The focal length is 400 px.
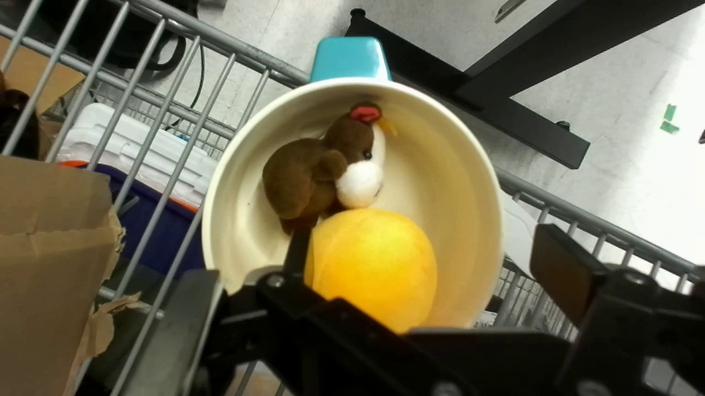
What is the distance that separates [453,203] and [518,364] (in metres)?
0.106

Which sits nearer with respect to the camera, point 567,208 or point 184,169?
point 567,208

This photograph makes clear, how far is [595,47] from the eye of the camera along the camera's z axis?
1.750 feet

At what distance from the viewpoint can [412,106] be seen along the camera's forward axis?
173mm

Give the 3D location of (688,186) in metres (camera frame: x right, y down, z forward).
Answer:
(0.873, -0.030, 1.050)

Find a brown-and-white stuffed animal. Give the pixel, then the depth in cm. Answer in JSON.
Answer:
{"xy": [308, 176], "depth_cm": 17.5}

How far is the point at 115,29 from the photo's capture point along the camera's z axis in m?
0.212

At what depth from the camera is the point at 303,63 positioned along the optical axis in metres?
0.936

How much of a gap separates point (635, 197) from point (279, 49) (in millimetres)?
958

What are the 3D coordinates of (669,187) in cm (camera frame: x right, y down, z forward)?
(82.0, -2.6, 104.5)

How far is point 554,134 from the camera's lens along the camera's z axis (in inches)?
36.05

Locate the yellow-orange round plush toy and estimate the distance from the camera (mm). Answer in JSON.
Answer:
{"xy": [374, 269], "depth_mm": 161}

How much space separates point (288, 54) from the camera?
932mm

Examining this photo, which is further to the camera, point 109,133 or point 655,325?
point 109,133

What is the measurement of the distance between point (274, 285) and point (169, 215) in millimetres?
514

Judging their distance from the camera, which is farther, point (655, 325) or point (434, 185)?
point (434, 185)

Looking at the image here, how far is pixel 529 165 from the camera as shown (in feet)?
3.274

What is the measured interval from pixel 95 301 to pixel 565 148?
95.2 cm

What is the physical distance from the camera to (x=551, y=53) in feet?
1.923
